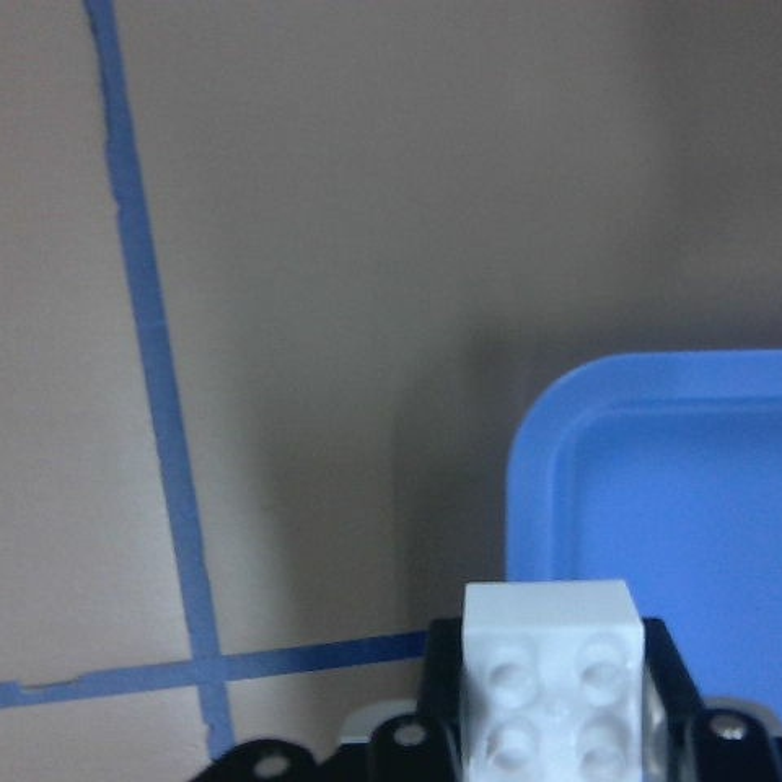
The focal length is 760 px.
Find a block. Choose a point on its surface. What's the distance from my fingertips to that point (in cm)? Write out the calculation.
Where the fingertips would meet: at (545, 665), depth ~ 16.0 cm
Block: at (553, 647), depth ~ 13.2 cm
Ahead = object depth - fingertip depth = 13.2 - 16.0 = -2.8 cm
Right of the fingertips ~ -0.1 cm
Down from the fingertips ~ -1.3 cm
Total distance = sqrt(ahead**2 + right**2 + down**2) = sqrt((-2.8)**2 + (-0.1)**2 + (-1.3)**2) = 3.1 cm
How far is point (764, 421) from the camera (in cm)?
25.0
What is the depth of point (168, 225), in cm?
23.0
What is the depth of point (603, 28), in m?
0.226
